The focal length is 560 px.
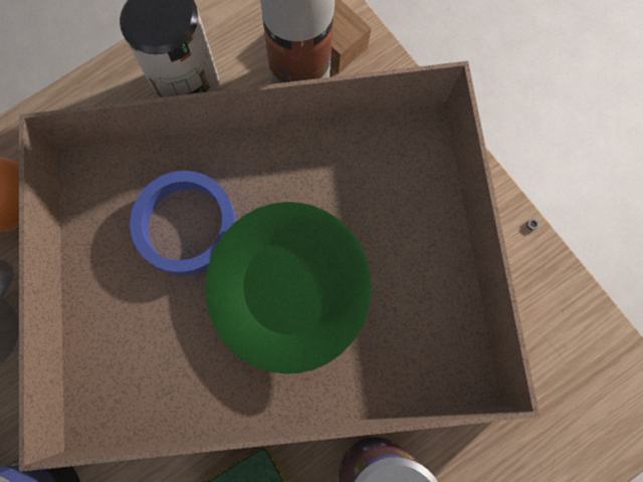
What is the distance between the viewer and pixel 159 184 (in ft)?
1.697

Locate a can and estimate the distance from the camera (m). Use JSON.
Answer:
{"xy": [170, 45], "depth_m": 0.445}

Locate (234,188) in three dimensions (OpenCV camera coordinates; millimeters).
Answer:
(-86, -52, 543)

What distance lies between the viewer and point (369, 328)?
0.516 metres

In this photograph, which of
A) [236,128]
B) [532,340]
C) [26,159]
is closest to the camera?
[26,159]

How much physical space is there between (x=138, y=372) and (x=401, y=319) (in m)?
0.247

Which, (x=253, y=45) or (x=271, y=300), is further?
(x=253, y=45)

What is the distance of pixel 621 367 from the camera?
51.7 centimetres

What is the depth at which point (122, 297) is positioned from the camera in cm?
51.7

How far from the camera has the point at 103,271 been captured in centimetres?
52.2

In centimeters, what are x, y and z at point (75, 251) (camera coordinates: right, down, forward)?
(-23.8, 1.0, 52.5)

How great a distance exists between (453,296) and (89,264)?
346 millimetres

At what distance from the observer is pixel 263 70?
57.5 centimetres

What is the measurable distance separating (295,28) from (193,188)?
0.607ft

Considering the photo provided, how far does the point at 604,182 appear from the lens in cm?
139.8

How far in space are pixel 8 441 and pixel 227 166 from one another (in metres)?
0.326

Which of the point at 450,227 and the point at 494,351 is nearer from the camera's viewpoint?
the point at 494,351

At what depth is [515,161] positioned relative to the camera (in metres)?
1.405
